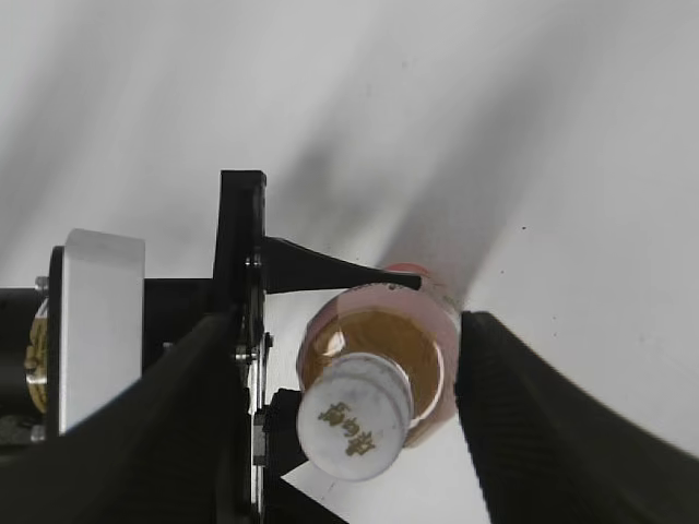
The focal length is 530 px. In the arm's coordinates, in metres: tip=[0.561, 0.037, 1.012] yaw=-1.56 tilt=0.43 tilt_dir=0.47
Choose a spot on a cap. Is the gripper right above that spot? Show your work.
Cap: at (356, 426)
Going straight down, the gripper lands at: (387, 298)
Error right in the image ≈ -0.003 m
Error up in the image ≈ -0.027 m
Image right, in the arm's axes = (cos(yaw), sin(yaw)) = (cos(-1.56), sin(-1.56)) = (0.011, -1.000)
Image up, in the arm's axes = (-sin(yaw), cos(yaw)) = (1.000, 0.011)
Move = error right * image right + error up * image up = -0.003 * (0.011, -1.000) + (-0.027) * (1.000, 0.011) = (-0.027, 0.003) m
Target = tip + move = (0.561, 0.037) + (-0.027, 0.003) = (0.534, 0.040) m
Distance to move = sqrt((-0.027)^2 + 0.003^2) = 0.027 m
Lined up (within 0.02 m)? 0.027 >= 0.02, so no
